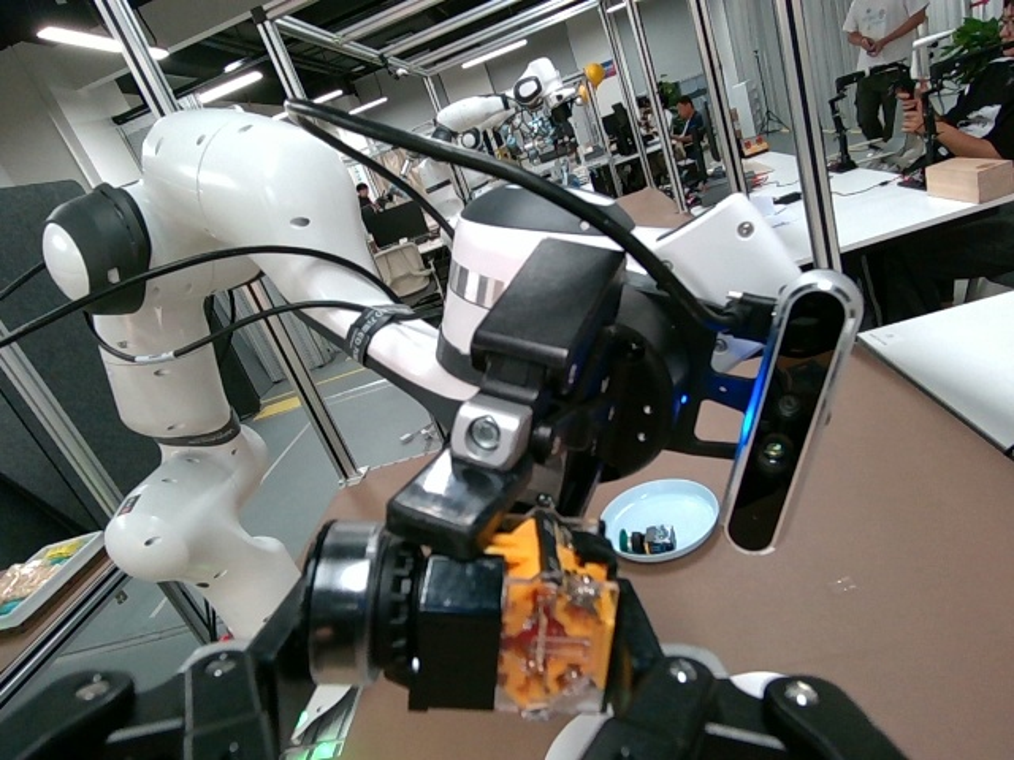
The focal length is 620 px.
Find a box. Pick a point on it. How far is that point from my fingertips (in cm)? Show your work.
Where the fingertips would meet: pixel (470, 605), depth: about 16.4 cm
Box: pixel (976, 181), depth: about 182.4 cm
Forward = object depth - fingertip depth = 182.4 - 16.4 = 166.0 cm
Right of the fingertips: about 141.0 cm
Down from the fingertips: about -66.5 cm
Straight-line distance = sqrt(forward^2 + right^2 + down^2) = sqrt(166.0^2 + 141.0^2 + (-66.5)^2) = 227.7 cm
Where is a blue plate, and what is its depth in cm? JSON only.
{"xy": [682, 505], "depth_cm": 95.2}
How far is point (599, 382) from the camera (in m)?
0.220
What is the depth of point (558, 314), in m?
0.183
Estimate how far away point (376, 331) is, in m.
0.387
